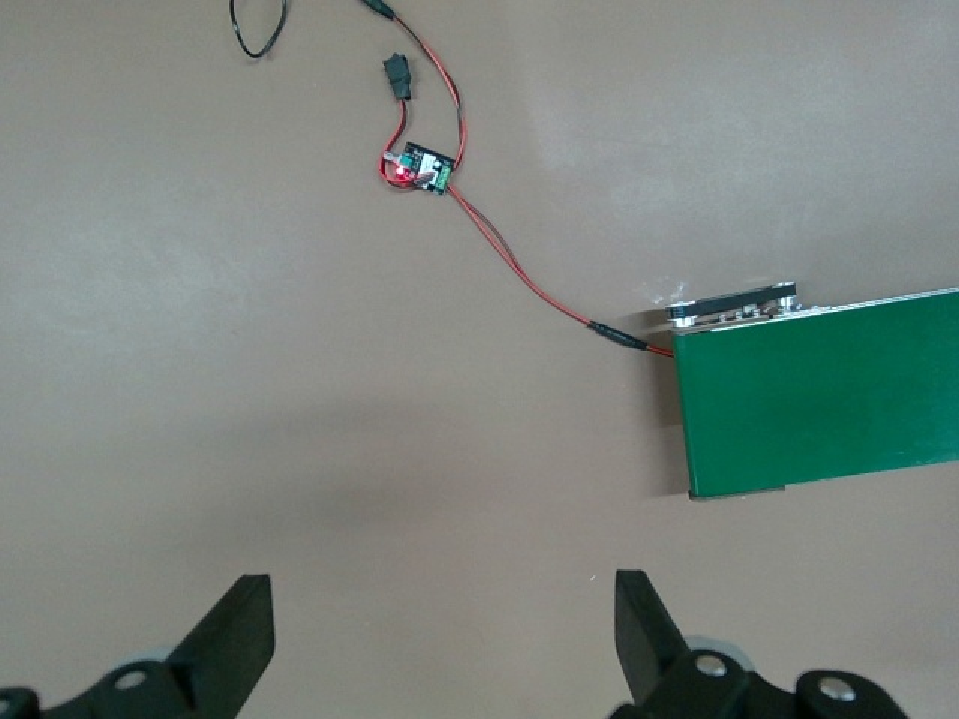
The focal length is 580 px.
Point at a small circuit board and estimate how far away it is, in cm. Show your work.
Position in the image: (430, 168)
Endpoints: (400, 157), (448, 179)
Size in the image = sqrt((448 - 400)^2 + (179 - 157)^2) = 53 px
Real size ≈ 4.9 cm
Distance = focal length * real size / size in the image = 580 * 4.9 / 53 = 53.6 cm
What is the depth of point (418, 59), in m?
0.539
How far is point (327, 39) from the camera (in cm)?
54.0
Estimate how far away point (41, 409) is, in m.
0.610
